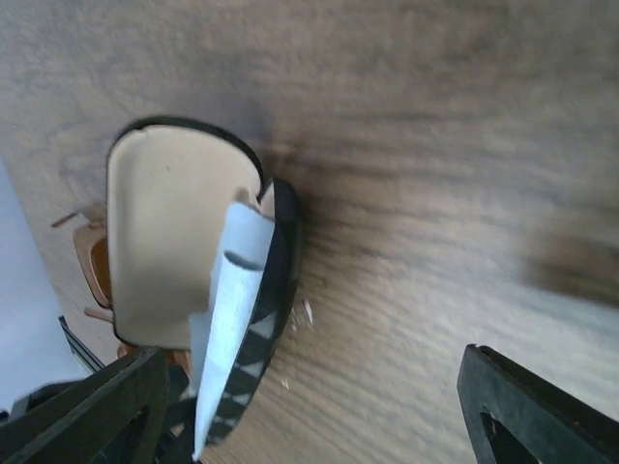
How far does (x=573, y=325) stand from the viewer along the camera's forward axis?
10.2 centimetres

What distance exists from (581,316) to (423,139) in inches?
2.54

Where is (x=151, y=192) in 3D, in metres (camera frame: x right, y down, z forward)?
(-0.065, -0.016, 0.156)

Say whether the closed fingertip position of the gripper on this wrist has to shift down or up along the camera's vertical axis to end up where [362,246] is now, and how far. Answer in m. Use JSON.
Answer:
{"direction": "up", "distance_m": 0.029}

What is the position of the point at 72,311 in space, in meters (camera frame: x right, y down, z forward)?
(-0.332, 0.113, 0.527)

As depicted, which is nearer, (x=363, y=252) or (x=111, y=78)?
(x=363, y=252)

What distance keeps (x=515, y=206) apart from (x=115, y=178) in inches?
5.58

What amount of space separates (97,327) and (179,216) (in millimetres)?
382

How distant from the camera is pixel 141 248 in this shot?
0.579 feet

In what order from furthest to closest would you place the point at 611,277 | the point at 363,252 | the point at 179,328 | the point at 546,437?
the point at 179,328 → the point at 363,252 → the point at 611,277 → the point at 546,437

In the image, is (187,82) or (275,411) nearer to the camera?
(187,82)

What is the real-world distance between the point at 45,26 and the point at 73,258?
0.831 feet

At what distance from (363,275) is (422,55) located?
3.09 inches

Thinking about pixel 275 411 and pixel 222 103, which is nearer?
pixel 222 103

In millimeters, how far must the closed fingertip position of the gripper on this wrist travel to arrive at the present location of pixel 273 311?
34

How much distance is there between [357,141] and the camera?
0.126 meters

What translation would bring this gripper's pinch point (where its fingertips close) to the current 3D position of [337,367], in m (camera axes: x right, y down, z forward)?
(0.012, 0.030, 0.082)

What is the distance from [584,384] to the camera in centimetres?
10.6

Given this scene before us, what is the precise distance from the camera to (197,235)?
17.4cm

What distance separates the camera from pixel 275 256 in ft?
0.381

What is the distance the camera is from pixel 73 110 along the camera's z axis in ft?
0.890

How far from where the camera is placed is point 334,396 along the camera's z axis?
18.8 cm

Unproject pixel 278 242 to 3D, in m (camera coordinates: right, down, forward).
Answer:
(-0.009, 0.003, 0.115)

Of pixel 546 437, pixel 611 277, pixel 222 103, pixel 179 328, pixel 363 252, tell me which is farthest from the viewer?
pixel 179 328

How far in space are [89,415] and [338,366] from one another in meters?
0.129

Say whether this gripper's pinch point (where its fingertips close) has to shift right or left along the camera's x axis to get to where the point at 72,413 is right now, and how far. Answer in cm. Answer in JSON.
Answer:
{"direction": "left", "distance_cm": 4.0}

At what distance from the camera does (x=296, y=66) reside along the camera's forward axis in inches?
5.17
